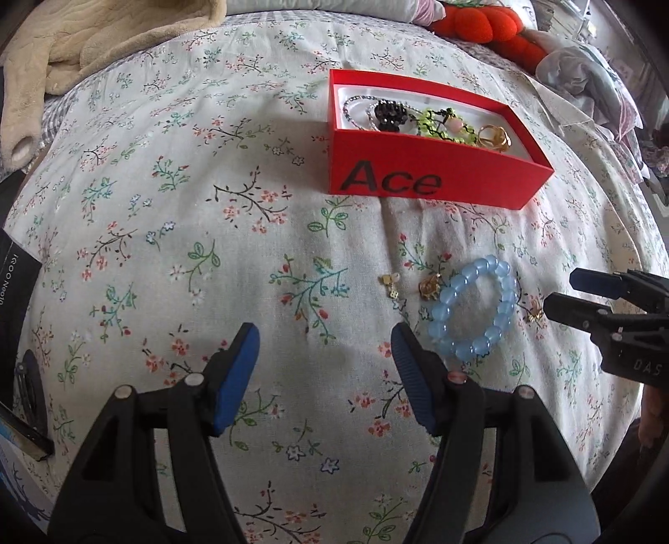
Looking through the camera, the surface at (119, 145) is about 18.8 cm away.
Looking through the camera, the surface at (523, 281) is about 15.3 cm away.
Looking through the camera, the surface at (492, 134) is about 15.8 cm away.
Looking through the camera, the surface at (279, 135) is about 19.4 cm away.
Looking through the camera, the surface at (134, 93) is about 27.0 cm away.
